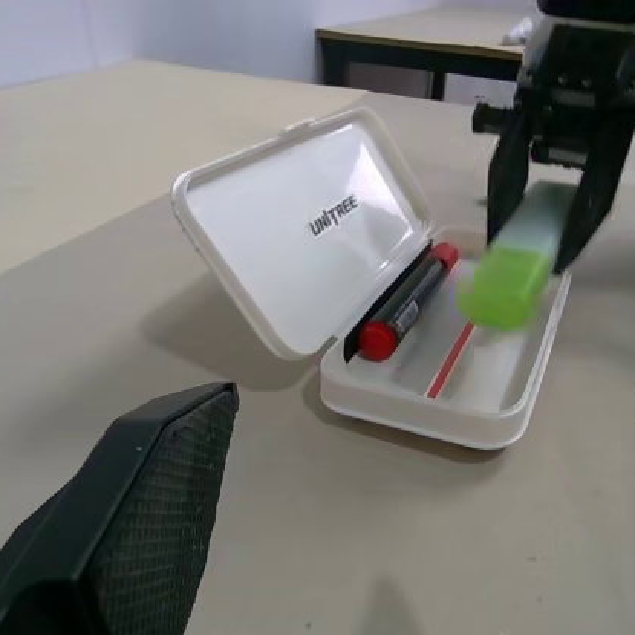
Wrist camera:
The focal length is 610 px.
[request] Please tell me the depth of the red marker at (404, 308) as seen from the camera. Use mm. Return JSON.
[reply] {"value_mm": 284}
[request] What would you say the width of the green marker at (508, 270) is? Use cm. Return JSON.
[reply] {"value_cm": 3.0}
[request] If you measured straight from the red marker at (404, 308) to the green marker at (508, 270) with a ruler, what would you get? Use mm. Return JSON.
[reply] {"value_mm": 57}
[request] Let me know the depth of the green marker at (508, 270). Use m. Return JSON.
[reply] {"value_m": 0.247}
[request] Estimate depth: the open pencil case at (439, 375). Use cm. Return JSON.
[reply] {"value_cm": 27.1}
